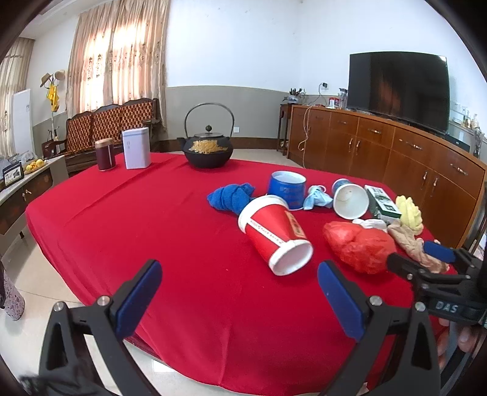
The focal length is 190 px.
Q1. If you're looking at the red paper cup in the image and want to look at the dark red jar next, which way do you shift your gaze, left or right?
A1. left

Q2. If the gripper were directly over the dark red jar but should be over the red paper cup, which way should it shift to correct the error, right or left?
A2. right

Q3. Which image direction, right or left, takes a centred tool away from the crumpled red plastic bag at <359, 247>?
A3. left

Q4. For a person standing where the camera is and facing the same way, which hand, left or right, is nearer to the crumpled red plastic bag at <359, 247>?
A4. right

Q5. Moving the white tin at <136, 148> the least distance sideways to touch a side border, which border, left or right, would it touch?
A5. left

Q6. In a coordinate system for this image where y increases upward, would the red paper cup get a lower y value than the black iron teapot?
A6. yes

